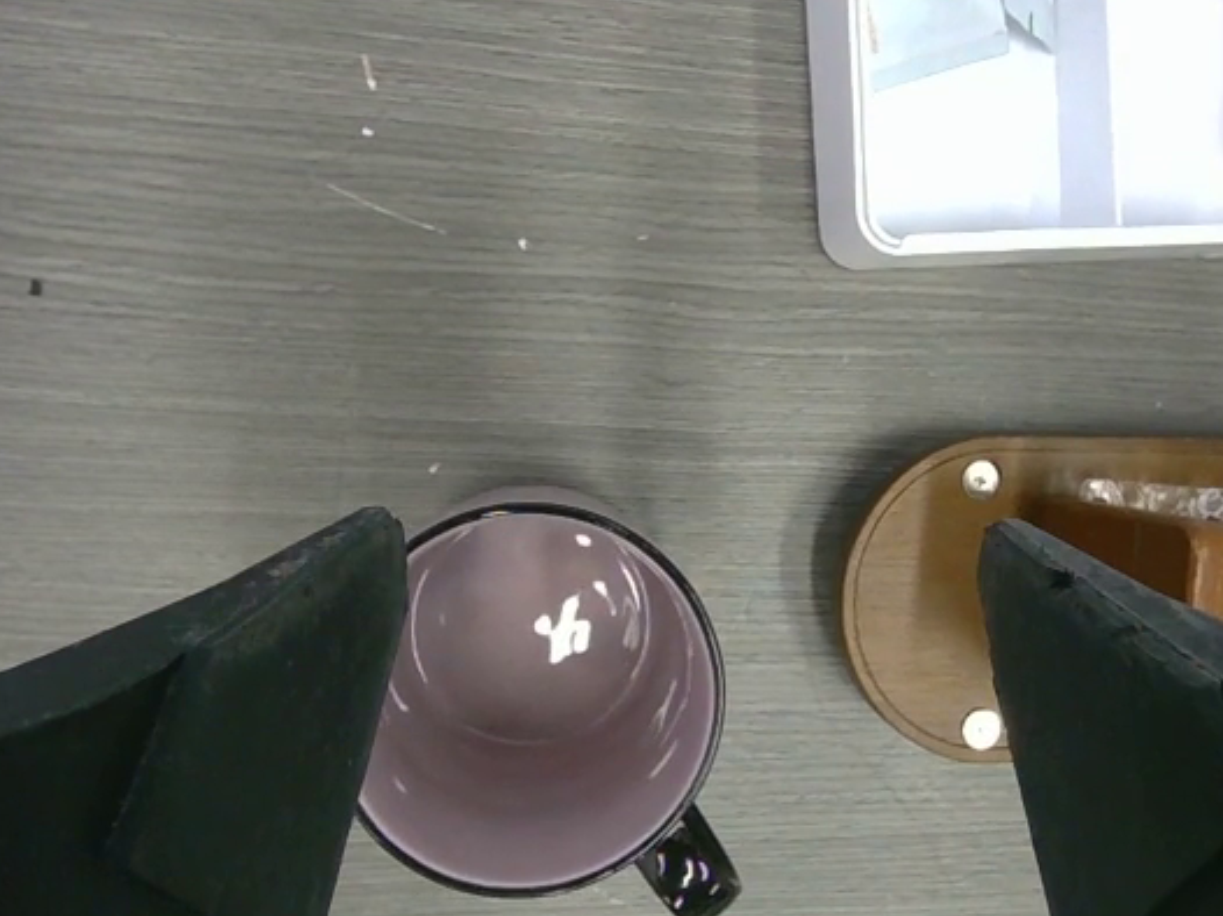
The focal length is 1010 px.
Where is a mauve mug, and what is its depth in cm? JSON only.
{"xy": [545, 742], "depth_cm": 29.4}
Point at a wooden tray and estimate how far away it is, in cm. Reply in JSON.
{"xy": [914, 642], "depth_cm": 30.1}
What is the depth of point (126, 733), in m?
0.077
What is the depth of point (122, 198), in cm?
28.6
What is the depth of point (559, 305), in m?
0.307
